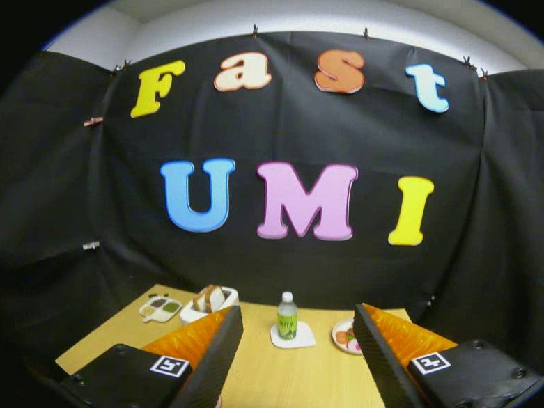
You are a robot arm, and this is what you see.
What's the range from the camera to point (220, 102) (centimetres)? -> 77.7 cm
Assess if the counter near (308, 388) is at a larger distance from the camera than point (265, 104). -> nope
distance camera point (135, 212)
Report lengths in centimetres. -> 91.9 cm
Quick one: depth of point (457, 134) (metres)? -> 0.630 m
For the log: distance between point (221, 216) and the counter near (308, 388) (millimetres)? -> 708 mm
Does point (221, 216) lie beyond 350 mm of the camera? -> yep
